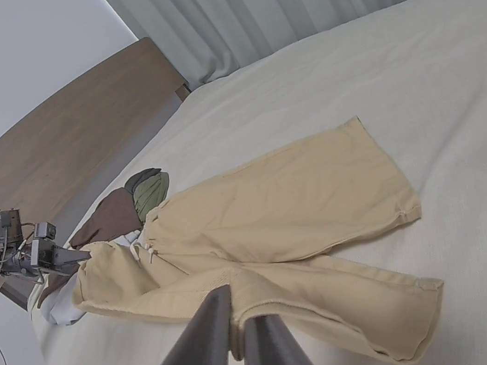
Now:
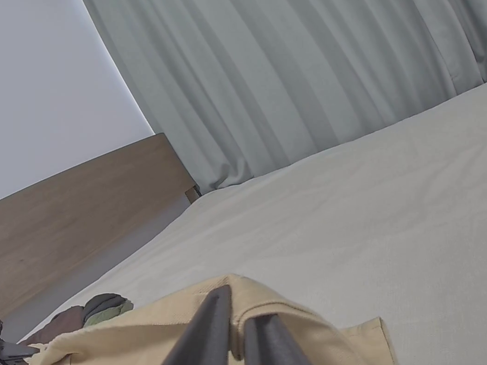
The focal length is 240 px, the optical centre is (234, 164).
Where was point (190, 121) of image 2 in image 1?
[174, 21]
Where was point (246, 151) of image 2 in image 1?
[232, 44]
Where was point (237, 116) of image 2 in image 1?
[221, 12]
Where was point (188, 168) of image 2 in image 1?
[177, 66]
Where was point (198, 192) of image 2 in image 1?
[188, 89]
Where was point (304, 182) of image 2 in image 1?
[290, 62]
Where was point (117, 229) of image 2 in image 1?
[124, 130]
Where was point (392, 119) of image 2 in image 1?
[364, 11]
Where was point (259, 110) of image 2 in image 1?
[242, 5]
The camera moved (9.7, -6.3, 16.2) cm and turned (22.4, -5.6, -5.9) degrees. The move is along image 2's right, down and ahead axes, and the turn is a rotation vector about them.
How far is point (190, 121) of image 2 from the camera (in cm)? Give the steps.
Match in image 1: (174, 21)
Lens distortion: too large to triangulate
Estimated depth: about 130.7 cm
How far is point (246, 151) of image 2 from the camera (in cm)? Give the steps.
Match in image 1: (232, 44)
Lens distortion: too large to triangulate
Estimated depth: about 123.0 cm
